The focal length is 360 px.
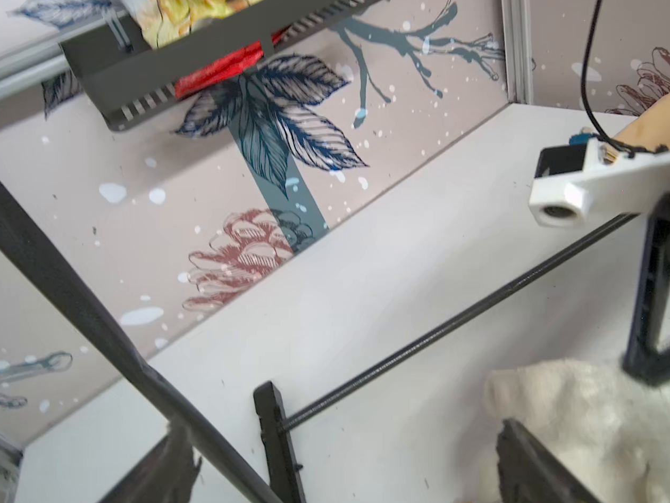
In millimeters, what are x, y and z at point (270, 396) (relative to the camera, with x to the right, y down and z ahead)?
(-78, 163, 445)

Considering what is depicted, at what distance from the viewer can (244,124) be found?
61.5 cm

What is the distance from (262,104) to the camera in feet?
2.03

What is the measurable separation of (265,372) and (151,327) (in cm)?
27.2

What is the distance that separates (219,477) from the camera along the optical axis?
0.42 meters

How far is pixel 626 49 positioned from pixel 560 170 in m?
0.64

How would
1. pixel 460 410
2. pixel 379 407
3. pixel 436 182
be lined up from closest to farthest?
pixel 460 410, pixel 379 407, pixel 436 182

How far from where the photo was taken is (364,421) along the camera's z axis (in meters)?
0.40

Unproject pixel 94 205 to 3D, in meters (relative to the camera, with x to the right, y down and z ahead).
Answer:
(-0.364, -0.066, 0.547)

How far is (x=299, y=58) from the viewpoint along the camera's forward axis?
621mm

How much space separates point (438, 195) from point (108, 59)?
0.54 meters

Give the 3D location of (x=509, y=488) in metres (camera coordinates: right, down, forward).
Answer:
(0.043, 0.054, 0.090)

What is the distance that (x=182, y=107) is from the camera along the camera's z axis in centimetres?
55.9

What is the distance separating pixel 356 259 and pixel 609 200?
1.364ft

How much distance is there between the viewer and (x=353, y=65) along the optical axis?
67.6cm

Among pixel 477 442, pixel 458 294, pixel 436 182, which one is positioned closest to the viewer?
pixel 477 442

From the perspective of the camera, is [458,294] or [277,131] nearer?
[458,294]

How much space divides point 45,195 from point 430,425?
581mm

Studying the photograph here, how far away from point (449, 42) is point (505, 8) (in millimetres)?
143

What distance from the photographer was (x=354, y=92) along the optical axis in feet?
2.28

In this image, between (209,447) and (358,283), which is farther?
(358,283)

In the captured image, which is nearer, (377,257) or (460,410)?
(460,410)

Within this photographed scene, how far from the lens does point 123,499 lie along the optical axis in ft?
0.24
